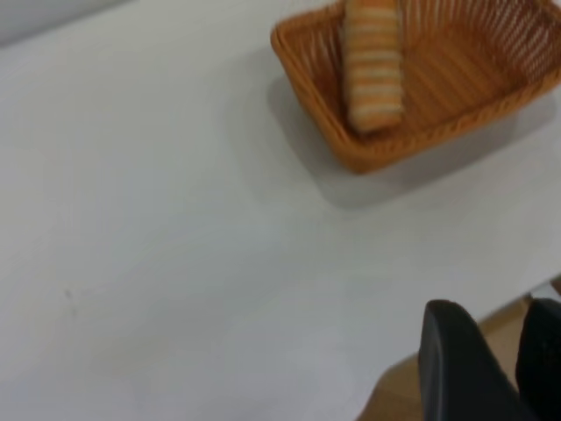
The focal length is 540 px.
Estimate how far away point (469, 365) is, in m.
0.096
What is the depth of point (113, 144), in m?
0.592
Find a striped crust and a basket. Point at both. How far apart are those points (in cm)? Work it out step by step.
Striped crust: at (372, 47), depth ≈ 55.1 cm
Basket: at (482, 57), depth ≈ 62.9 cm
Offset in the image plane ≈ 14.0 cm
Depth offset = 62.9 - 55.1 = 7.8 cm
Total distance = √(offset in the image plane² + depth offset²) = √(14.0² + 7.8²) = 16.0 cm
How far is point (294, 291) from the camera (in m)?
0.508
